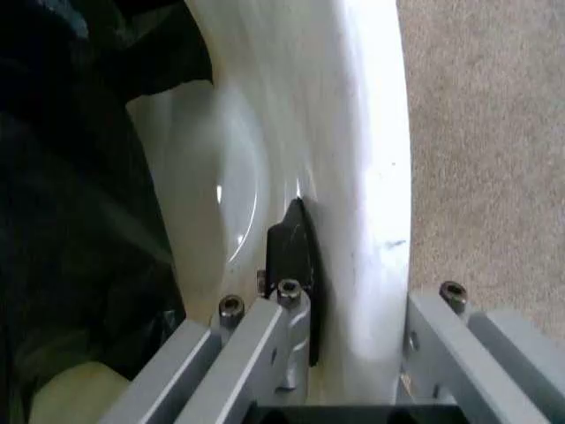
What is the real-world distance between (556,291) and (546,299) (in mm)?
14

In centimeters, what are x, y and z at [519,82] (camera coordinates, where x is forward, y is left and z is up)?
(30.1, -25.5, 10.6)

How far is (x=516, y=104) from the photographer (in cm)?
30.3

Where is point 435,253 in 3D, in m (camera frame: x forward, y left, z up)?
(0.318, -0.174, -0.032)

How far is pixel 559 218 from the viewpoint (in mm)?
320

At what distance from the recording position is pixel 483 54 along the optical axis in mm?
296

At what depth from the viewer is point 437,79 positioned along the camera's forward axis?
297mm

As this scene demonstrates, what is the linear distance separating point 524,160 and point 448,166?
0.088m

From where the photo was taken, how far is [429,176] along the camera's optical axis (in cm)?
30.8

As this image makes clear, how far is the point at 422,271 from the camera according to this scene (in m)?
0.319

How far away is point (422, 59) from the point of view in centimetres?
29.5

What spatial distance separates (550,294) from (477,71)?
21.5 centimetres

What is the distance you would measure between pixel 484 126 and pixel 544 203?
0.099m

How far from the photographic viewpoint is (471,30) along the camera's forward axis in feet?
0.960

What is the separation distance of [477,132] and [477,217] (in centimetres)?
7.0

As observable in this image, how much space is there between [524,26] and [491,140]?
92 mm

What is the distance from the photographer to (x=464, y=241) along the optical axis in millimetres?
318

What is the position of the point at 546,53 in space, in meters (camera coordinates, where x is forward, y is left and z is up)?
(0.298, -0.280, 0.128)
